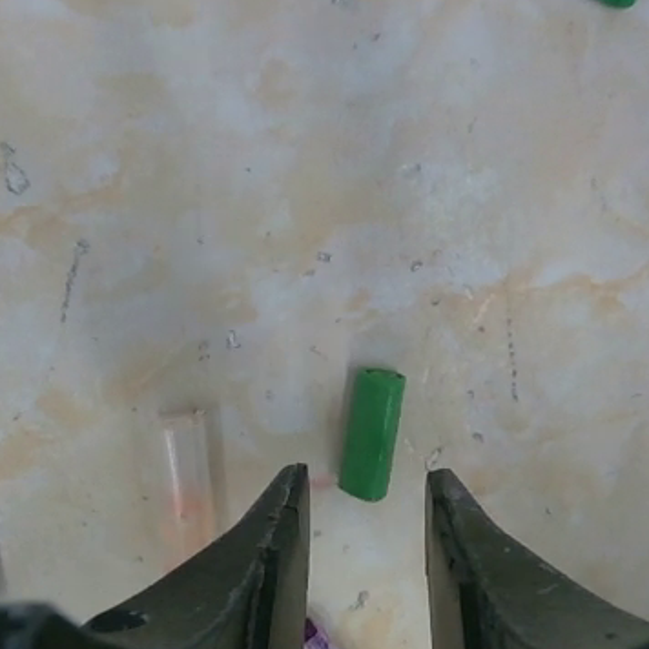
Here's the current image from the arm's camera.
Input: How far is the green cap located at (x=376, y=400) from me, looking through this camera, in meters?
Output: 0.169 meters
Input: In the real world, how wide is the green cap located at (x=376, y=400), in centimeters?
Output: 1.2 centimeters
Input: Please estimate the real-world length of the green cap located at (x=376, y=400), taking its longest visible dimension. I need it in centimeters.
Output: 3.2 centimeters
